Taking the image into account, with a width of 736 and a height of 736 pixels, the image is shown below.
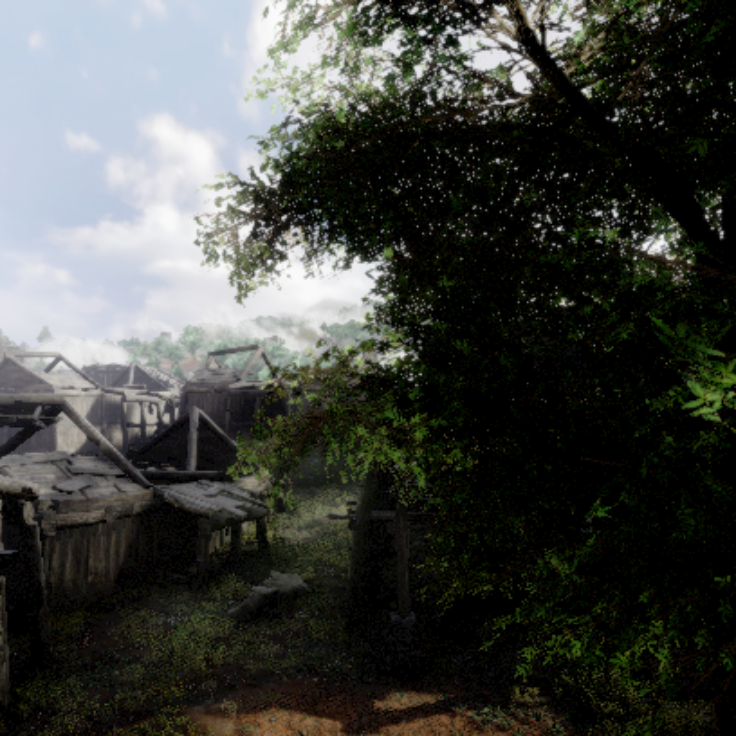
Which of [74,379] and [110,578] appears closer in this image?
[110,578]

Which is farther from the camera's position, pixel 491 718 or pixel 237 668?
pixel 237 668

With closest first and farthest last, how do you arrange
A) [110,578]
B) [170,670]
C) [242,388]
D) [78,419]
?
[170,670] < [110,578] < [78,419] < [242,388]

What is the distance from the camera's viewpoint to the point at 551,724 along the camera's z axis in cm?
1089

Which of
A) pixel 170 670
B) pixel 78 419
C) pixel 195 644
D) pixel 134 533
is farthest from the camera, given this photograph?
pixel 78 419

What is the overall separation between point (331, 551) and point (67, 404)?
1196 centimetres

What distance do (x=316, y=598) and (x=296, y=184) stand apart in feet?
48.4

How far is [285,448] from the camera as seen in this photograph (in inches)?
195

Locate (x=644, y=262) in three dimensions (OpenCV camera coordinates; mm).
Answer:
(1959, -735, 4531)

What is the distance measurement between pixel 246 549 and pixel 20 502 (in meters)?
12.8

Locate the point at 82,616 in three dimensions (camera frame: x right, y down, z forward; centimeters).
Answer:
(-820, 712, 1514)

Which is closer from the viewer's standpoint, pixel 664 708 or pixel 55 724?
pixel 55 724

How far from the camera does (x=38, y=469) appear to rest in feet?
54.4

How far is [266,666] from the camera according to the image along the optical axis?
12.7 m

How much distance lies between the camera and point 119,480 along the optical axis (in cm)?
1918

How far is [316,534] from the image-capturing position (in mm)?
26011

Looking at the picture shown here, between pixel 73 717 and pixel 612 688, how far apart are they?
1068 centimetres

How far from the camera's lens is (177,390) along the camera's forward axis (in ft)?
242

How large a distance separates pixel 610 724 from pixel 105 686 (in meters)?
10.1

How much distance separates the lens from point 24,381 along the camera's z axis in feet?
138

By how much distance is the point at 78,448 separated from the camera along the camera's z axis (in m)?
42.5

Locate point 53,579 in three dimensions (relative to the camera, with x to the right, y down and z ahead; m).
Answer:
(-9.08, 6.12, 15.20)

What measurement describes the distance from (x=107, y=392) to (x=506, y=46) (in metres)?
47.6
